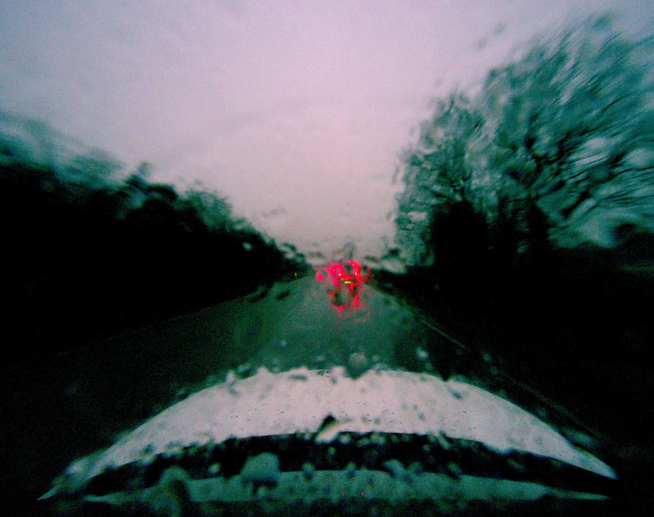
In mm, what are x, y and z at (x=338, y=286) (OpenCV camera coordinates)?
(803, 1898, 18632)

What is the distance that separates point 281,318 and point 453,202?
19.4m

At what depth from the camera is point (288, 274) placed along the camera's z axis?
40665mm

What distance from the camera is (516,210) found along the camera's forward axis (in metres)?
19.6

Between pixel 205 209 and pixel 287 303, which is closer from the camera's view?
pixel 287 303

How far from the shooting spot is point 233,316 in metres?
8.87

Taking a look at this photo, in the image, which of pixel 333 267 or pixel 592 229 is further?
pixel 333 267

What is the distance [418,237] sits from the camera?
28841 mm

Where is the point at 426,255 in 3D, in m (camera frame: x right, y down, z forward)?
(9.73, -0.30, 26.40)

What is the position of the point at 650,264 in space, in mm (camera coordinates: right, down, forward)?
(12812, 231, 10430)

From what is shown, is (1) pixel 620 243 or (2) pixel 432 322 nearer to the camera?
(2) pixel 432 322

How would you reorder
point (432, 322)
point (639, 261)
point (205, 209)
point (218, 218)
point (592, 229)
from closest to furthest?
point (432, 322), point (639, 261), point (592, 229), point (205, 209), point (218, 218)

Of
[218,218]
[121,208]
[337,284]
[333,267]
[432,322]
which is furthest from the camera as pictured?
[333,267]

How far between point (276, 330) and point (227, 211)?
21.5 m

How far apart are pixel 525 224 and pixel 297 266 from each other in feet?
95.1

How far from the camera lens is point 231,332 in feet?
21.9

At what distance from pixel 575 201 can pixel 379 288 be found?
13.8 meters

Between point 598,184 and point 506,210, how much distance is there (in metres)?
5.21

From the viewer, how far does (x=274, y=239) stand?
51.9 m

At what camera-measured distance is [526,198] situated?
764 inches

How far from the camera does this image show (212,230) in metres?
24.6

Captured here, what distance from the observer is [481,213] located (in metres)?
19.5

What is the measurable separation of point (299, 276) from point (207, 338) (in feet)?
114
